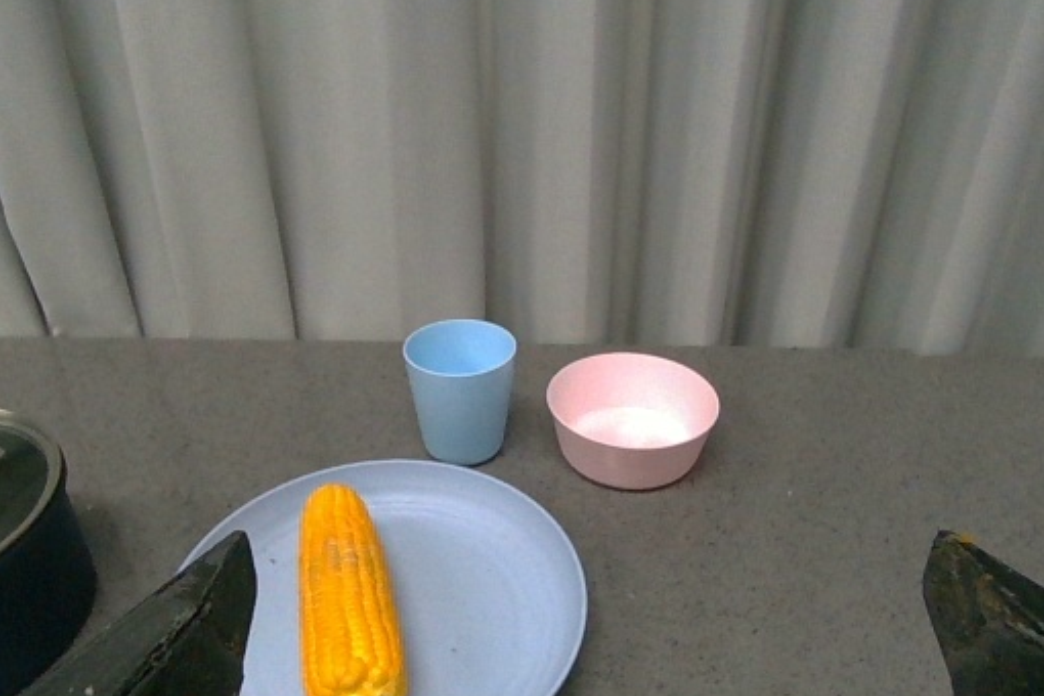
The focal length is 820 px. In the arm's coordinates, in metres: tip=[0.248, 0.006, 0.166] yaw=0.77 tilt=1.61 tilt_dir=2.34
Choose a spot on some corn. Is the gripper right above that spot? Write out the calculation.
Corn: at (351, 645)
Going straight down, the gripper lands: below the picture
Gap right in the picture ≈ -0.085 m
Gap up in the picture ≈ 0.194 m
Picture right, in the arm's axes = (cos(yaw), sin(yaw)) = (cos(0.77), sin(0.77)) = (0.718, 0.696)
Picture up, in the arm's axes = (-sin(yaw), cos(yaw)) = (-0.696, 0.718)
Move = gap right · picture right + gap up · picture up = -0.085 · (0.718, 0.696) + 0.194 · (-0.696, 0.718) = (-0.196, 0.080) m
New position = tip + move = (0.248, 0.006) + (-0.196, 0.080) = (0.052, 0.086) m
Distance to move = √((-0.196)² + 0.080²) = 0.212 m
Lined up (within 0.02 m)? 0.212 ≥ 0.02, so no
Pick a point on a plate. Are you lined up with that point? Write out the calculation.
Plate: at (488, 576)
Going straight down, the gripper lands: below the picture
Gap right in the picture ≈ -0.026 m
Gap up in the picture ≈ 0.285 m
Picture right, in the arm's axes = (cos(yaw), sin(yaw)) = (cos(0.77), sin(0.77)) = (0.718, 0.696)
Picture up, in the arm's axes = (-sin(yaw), cos(yaw)) = (-0.696, 0.718)
Move = gap right · picture right + gap up · picture up = -0.026 · (0.718, 0.696) + 0.285 · (-0.696, 0.718) = (-0.217, 0.187) m
New position = tip + move = (0.248, 0.006) + (-0.217, 0.187) = (0.031, 0.193) m
Distance to move = √((-0.217)² + 0.187²) = 0.286 m
Lined up (within 0.02 m)? 0.286 ≥ 0.02, so no
